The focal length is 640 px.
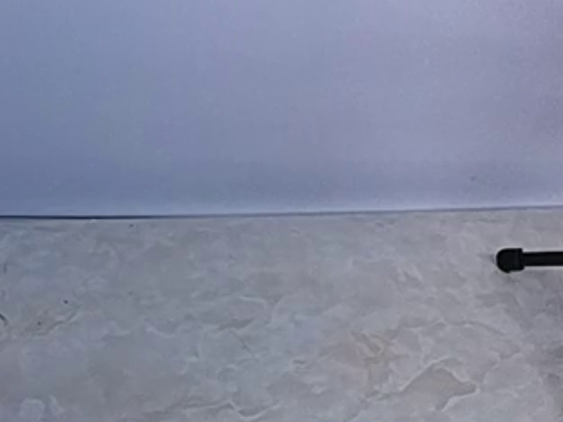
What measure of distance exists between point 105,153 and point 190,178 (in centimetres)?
7.0

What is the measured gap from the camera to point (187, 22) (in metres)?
0.442

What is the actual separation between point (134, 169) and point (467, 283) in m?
0.263

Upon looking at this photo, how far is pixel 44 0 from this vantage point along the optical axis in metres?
0.413

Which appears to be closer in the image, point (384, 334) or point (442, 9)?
point (384, 334)

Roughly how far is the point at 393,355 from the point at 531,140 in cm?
28.4

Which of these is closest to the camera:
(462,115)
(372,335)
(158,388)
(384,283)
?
(158,388)

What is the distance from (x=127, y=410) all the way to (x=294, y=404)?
0.276 ft

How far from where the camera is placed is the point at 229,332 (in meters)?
0.364

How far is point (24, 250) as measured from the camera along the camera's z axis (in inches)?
16.32

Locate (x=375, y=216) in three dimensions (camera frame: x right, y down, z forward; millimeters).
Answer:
(74, 4, 503)

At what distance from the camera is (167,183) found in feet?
1.636

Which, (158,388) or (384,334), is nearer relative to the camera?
(158,388)

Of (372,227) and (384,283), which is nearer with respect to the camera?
(384,283)

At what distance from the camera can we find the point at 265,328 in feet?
1.213

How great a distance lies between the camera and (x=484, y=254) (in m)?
0.464

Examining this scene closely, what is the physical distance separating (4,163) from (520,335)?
0.394 m

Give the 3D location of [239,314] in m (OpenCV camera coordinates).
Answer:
(-0.024, 0.062, 0.380)

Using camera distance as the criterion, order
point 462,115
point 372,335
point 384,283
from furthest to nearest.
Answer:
point 462,115, point 384,283, point 372,335

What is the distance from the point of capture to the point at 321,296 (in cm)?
40.3

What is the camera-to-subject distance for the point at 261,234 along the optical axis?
1.518 ft

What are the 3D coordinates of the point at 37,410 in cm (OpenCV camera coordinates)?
(-11.9, 10.0, 29.1)

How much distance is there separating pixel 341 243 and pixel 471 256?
3.88 inches
